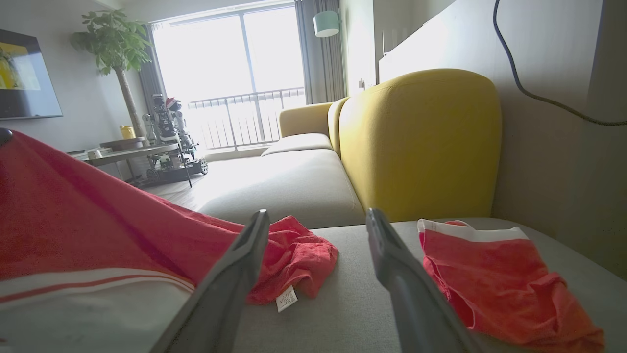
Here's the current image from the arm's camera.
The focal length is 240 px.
Query: Is the camera more than 2 m away from the point at (219, 174)?
Result: Yes
Query: How far is the point at (180, 68) from where the picture was taken in meters?
Result: 3.79 m
Query: How far away does the point at (103, 14) sit from the point where this was shot in meters?
Result: 2.62 m
Query: Can you tell how far the point at (151, 92) is from the camera in meters?
Result: 3.67 m
Query: From where this photo was taken, how far away is the point at (175, 183) in meters?
Result: 2.83 m
Query: Could you tell me how far apart the point at (180, 68) and the point at (103, 14) really are in meters?
Result: 1.21 m
